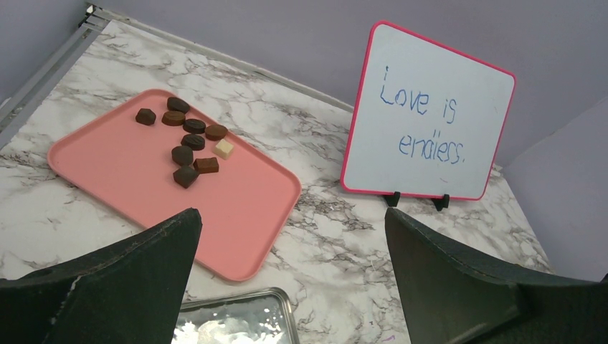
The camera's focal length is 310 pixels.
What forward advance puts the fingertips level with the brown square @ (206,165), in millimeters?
234
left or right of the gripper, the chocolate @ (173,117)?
left
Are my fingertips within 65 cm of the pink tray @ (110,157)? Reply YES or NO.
YES
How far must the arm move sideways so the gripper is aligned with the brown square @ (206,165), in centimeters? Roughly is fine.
left by 14
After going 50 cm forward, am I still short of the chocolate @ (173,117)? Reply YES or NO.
NO
